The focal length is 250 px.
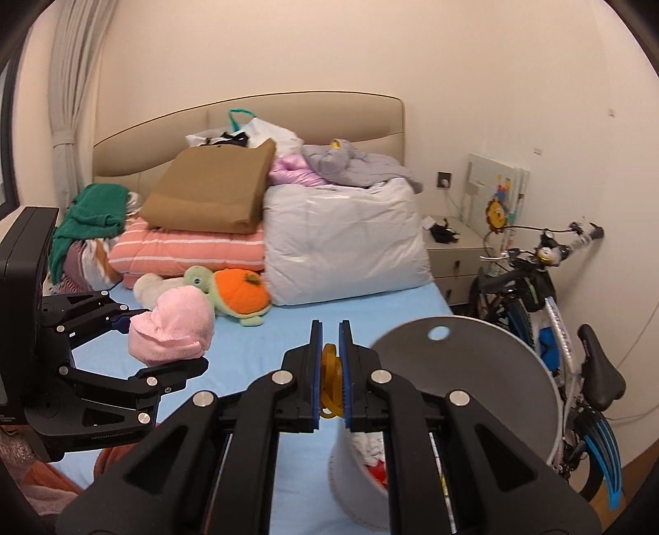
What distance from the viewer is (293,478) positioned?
31.2 centimetres

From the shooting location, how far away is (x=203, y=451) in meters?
0.046

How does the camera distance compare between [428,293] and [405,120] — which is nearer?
[428,293]

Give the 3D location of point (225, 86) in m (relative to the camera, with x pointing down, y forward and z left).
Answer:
(-0.840, 0.900, 0.490)

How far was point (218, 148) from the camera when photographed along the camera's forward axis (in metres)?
0.758

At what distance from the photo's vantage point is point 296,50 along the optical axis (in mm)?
844

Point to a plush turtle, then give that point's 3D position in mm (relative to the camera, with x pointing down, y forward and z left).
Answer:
(235, 291), at (69, 621, 243)

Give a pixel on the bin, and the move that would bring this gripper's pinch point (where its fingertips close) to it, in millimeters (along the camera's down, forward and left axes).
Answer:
(478, 371), offset (101, 139, -193)

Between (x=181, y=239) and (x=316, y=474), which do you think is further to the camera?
(x=181, y=239)

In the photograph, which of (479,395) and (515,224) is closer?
(479,395)

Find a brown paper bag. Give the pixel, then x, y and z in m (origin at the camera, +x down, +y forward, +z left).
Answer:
(214, 193), at (-0.210, 0.665, 0.335)

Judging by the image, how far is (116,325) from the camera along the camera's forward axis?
0.139 meters

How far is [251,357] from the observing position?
54.3 centimetres

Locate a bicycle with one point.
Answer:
[548,296]

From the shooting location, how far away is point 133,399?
95 mm

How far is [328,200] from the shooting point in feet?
2.099

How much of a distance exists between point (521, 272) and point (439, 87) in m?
1.033

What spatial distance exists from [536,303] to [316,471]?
0.759 meters

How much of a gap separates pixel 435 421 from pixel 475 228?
1421 millimetres

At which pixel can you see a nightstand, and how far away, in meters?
[453,254], 1.060 meters

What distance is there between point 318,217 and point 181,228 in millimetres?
424

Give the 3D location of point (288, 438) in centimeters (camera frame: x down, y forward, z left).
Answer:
(31.7, 38.0, 7.6)
